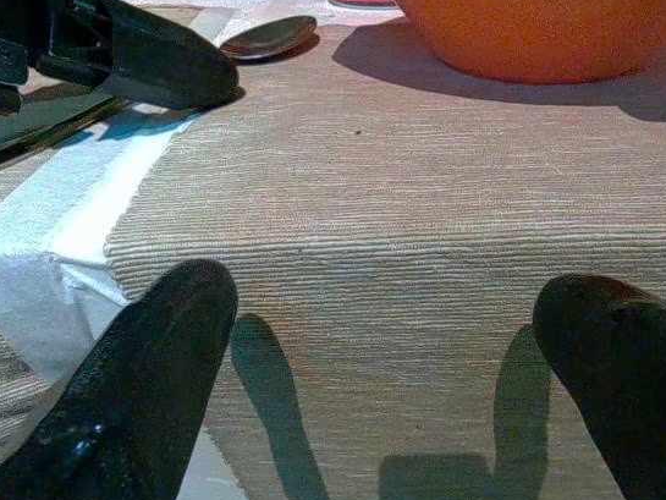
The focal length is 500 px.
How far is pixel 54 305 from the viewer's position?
0.129 metres

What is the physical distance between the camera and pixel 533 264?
0.117 meters

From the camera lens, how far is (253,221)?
0.423 ft

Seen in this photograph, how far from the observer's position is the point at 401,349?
13.5 centimetres

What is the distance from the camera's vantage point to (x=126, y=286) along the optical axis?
0.411 ft

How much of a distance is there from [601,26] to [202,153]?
0.138 metres

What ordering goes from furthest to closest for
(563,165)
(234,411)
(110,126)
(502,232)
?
(110,126)
(234,411)
(563,165)
(502,232)

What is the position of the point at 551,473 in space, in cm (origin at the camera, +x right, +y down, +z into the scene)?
(8.2, 8.4, 18.1)

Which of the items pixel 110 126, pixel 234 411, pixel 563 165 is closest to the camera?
pixel 563 165

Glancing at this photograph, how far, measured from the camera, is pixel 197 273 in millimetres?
94

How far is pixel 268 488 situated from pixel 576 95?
0.200 metres

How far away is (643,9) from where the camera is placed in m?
0.155

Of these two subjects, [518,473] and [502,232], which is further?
[518,473]

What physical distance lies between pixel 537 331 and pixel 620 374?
0.095 ft

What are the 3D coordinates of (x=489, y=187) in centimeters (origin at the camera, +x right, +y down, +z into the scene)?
(4.3, -1.7, 13.4)

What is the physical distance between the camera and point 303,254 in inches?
4.69

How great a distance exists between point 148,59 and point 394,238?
0.367ft

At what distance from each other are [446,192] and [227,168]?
0.068 metres

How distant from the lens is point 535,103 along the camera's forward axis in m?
0.180

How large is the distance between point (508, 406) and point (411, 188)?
0.075 m

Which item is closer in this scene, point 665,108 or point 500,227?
point 500,227

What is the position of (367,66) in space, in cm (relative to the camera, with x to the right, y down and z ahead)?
(1.6, -8.5, 23.0)

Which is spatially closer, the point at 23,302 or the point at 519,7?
the point at 23,302
